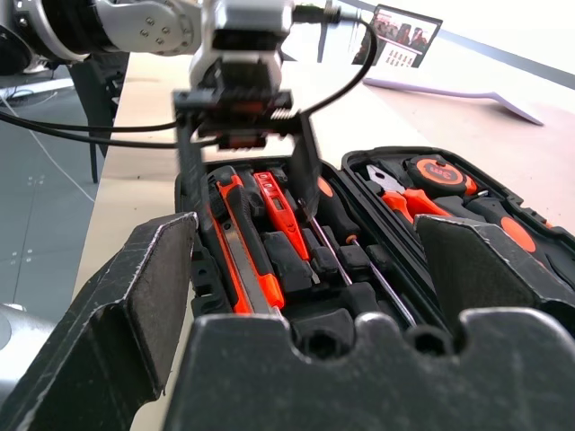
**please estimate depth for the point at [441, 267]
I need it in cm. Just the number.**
9.0

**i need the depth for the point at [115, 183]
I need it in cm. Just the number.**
31.6

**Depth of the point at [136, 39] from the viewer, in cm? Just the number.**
27.8

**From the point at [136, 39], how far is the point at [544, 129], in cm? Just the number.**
62.4

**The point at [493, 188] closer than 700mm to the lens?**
Yep.

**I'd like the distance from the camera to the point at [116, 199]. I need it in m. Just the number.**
0.300

